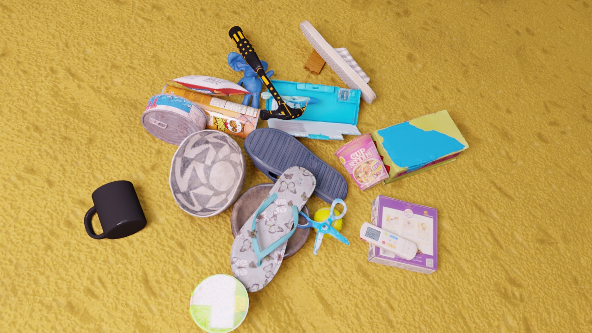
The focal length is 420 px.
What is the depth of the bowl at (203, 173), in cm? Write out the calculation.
Opposite edges: (208, 129), (208, 217)
Physical size parallel to the image plane ≈ 18.1 cm
Size in the image = 217 - 129 = 88 px
Distance = focal length * physical size / size in the image = 420 * 18.1 / 88 = 86.4 cm
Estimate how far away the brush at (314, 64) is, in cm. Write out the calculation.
Opposite edges: (320, 56), (304, 81)
Physical size parallel to the image plane ≈ 7.9 cm
Size in the image = sqrt((320 - 304)^2 + (81 - 56)^2) = 30 px
Distance = focal length * physical size / size in the image = 420 * 7.9 / 30 = 110.6 cm
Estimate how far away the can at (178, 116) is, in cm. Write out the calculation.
Opposite edges: (148, 101), (205, 128)
Physical size parallel to the image plane ≈ 13.4 cm
Size in the image = sqrt((205 - 148)^2 + (128 - 101)^2) = 63 px
Distance = focal length * physical size / size in the image = 420 * 13.4 / 63 = 89.3 cm
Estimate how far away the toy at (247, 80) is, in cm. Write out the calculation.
Opposite edges: (227, 58), (273, 72)
Physical size parallel to the image plane ≈ 11.8 cm
Size in the image = sqrt((273 - 227)^2 + (72 - 58)^2) = 48 px
Distance = focal length * physical size / size in the image = 420 * 11.8 / 48 = 103.2 cm
